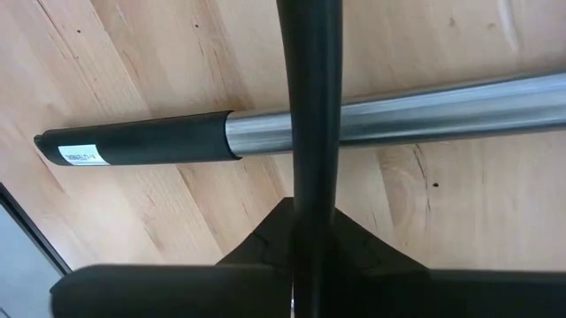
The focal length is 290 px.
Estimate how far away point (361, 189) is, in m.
0.115
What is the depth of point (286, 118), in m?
0.096
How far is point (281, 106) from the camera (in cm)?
10.9
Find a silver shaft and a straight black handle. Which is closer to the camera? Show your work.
Silver shaft: at (517, 106), depth ≈ 7.7 cm
Straight black handle: at (175, 140), depth ≈ 11.0 cm
Depths: 7.7 < 11.0
Closer to the camera: silver shaft
